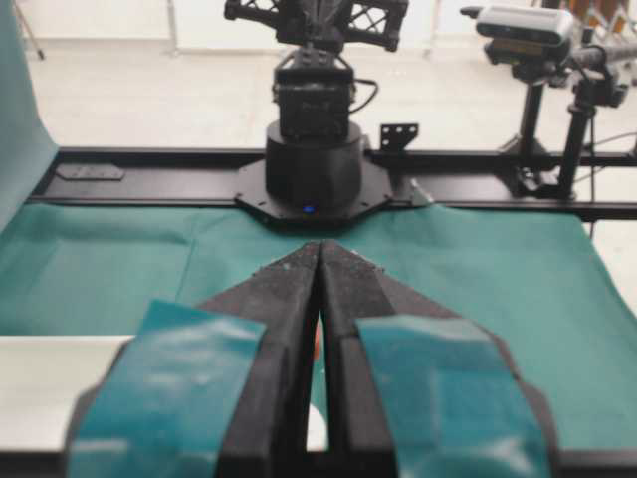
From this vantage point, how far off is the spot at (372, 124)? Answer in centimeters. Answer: Estimated at 306.5 cm.
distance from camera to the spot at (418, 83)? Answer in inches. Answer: About 144.2 in from the camera.
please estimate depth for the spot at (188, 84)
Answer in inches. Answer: Its depth is about 144.3 in.
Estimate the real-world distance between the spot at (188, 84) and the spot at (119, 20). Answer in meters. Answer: About 0.926 m apart.
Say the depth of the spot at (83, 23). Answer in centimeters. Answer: 418.6 cm, roughly.
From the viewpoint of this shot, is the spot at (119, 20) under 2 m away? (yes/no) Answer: No
